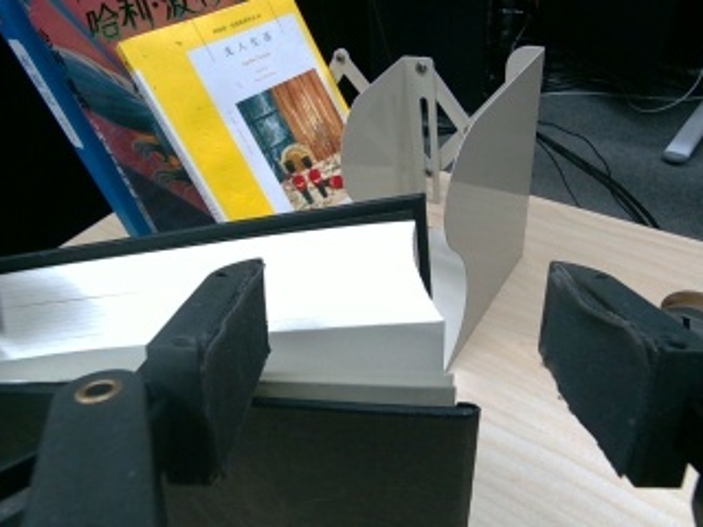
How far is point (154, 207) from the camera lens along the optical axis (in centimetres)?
40.8

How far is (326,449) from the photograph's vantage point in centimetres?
10.6

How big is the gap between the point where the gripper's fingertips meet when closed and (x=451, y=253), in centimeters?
30.9

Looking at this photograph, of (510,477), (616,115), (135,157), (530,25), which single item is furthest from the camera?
(530,25)

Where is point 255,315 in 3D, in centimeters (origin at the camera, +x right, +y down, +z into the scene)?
(-1.6, 0.9, 8.1)

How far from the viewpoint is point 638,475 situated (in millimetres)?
67

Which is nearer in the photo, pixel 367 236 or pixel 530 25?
pixel 367 236

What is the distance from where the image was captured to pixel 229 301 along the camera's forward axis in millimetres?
72

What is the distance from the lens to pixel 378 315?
0.363 feet

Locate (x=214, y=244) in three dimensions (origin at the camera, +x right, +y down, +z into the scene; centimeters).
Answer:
(-3.7, -0.5, 12.8)

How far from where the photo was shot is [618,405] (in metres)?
0.068

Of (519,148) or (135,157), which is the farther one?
(135,157)

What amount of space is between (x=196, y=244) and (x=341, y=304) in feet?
0.148

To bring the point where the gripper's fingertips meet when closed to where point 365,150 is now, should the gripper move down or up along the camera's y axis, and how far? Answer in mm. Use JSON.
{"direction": "up", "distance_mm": 86}

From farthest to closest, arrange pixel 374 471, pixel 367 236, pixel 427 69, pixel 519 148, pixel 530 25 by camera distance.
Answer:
pixel 530 25, pixel 427 69, pixel 519 148, pixel 367 236, pixel 374 471

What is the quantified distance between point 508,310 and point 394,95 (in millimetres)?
182

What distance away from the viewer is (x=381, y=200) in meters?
0.134

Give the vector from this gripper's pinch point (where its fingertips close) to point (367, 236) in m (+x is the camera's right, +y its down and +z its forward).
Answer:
(-0.007, -0.014, 0.018)

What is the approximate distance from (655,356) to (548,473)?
0.247 metres

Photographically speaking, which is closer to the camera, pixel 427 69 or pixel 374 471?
pixel 374 471

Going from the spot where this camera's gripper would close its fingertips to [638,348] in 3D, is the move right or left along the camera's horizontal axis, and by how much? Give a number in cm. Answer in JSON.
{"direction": "right", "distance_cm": 2.7}

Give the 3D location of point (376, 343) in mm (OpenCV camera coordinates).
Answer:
(6, 19, 112)

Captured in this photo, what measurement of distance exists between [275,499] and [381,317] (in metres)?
0.058

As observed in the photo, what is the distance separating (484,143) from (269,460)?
7.87 inches

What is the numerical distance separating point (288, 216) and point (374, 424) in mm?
65

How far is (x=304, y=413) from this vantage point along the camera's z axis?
0.293 ft

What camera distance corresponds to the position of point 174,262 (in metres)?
0.126
